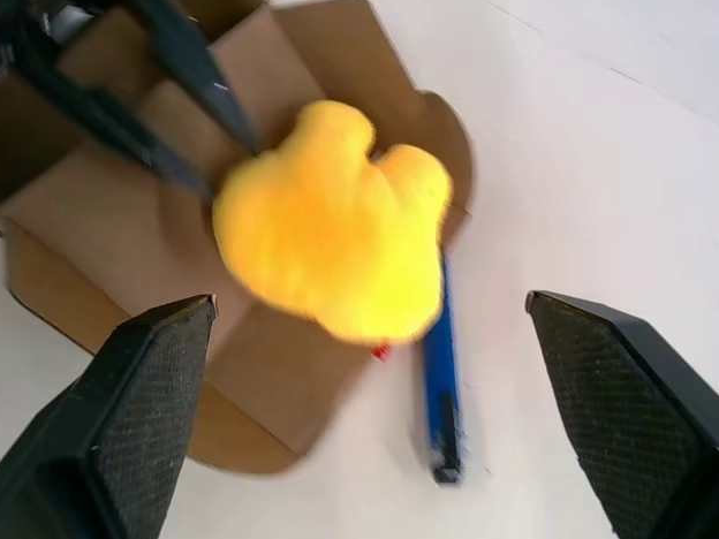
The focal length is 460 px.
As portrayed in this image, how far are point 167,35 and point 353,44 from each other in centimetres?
8.9

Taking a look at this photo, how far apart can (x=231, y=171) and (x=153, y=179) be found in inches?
1.05

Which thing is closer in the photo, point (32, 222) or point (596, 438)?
point (596, 438)

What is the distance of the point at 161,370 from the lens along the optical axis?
7.4 centimetres

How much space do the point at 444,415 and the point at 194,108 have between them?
0.154 metres

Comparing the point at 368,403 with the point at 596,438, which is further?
the point at 368,403

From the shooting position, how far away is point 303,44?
0.204 metres

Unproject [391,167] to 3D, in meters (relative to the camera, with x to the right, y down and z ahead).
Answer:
(0.012, -0.040, 0.178)

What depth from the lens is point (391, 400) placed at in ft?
0.666

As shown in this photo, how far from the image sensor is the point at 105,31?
14.2cm

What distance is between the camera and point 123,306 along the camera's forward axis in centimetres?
15.5

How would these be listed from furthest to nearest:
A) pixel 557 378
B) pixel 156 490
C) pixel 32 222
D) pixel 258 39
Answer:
pixel 258 39
pixel 32 222
pixel 557 378
pixel 156 490

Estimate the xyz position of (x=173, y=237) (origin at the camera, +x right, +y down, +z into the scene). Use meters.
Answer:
(-0.067, -0.011, 0.163)

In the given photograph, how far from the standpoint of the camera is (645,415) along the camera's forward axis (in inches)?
2.56

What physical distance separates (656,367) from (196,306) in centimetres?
8.2

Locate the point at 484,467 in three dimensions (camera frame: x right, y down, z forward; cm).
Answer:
(5.5, 8.7, 19.9)

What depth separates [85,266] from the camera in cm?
14.5

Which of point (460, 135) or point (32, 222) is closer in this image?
point (32, 222)

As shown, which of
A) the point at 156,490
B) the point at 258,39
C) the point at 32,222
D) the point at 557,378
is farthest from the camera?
the point at 258,39

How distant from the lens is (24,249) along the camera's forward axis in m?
0.131

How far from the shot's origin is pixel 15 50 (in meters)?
0.125

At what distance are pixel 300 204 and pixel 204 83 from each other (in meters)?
0.050
